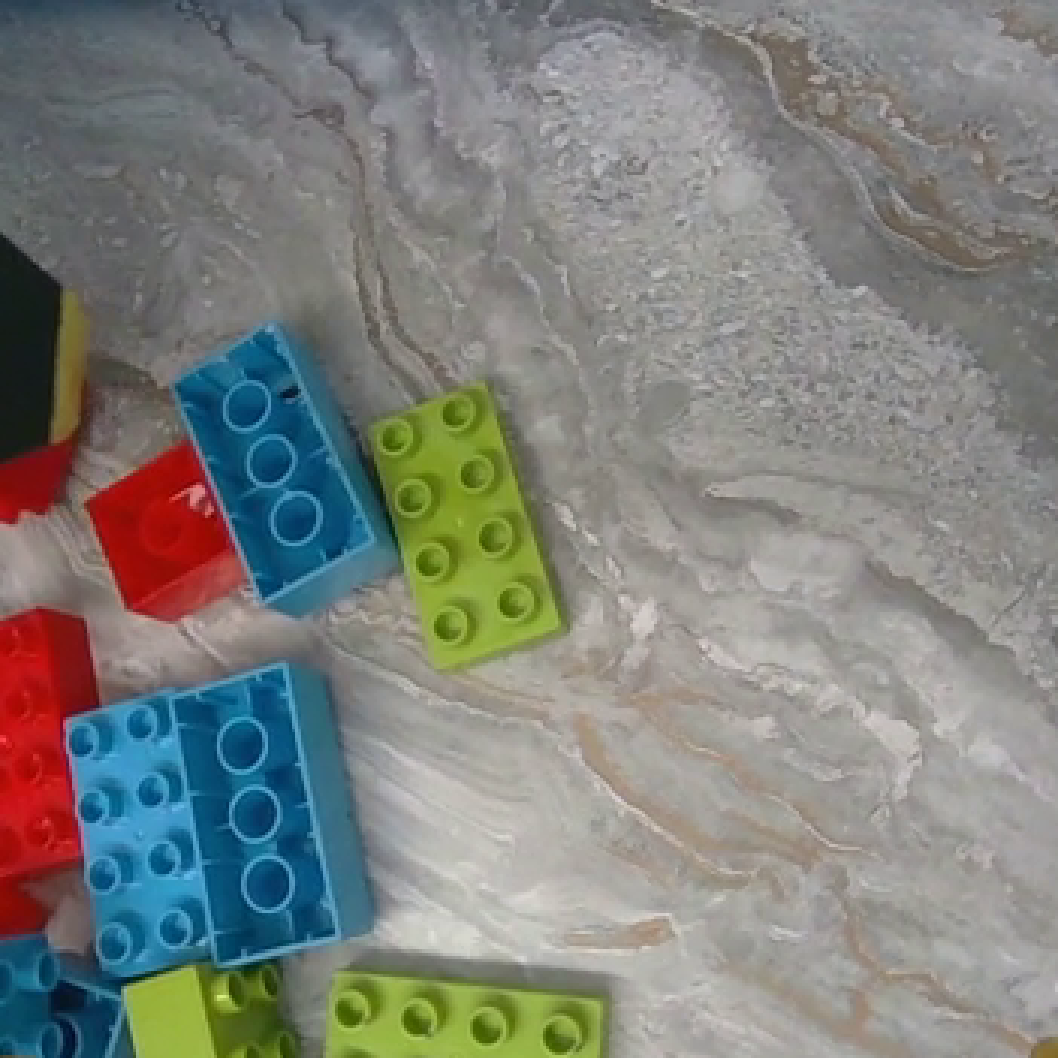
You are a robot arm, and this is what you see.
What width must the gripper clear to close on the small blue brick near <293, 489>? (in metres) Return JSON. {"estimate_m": 0.035}
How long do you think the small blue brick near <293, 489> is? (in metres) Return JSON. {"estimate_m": 0.067}
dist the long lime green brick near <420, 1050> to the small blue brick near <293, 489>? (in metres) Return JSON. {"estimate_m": 0.132}
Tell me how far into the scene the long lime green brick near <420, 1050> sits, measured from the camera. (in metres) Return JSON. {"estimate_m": 0.261}
